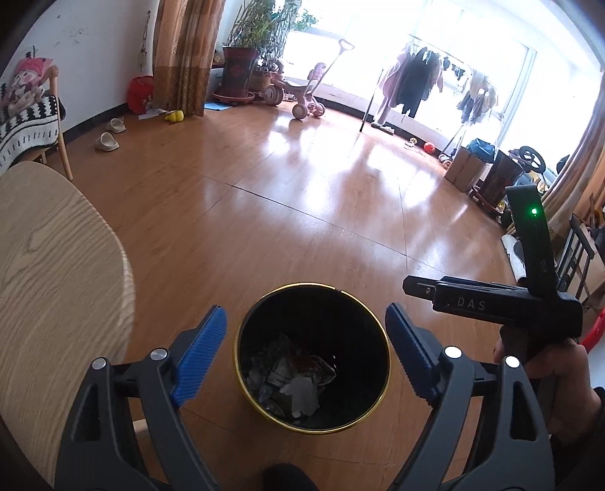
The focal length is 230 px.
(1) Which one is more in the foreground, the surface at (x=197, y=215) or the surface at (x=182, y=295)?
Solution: the surface at (x=182, y=295)
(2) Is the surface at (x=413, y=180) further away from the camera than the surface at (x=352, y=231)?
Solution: yep
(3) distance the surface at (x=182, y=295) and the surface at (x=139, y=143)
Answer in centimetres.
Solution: 112 centimeters
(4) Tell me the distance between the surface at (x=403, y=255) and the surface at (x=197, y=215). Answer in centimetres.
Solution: 84 centimeters
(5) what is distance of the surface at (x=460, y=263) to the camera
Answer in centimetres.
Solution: 102 centimeters
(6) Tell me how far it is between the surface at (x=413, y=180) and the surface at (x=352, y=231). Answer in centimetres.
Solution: 100 centimeters
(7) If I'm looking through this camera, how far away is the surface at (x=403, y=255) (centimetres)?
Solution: 92 centimeters
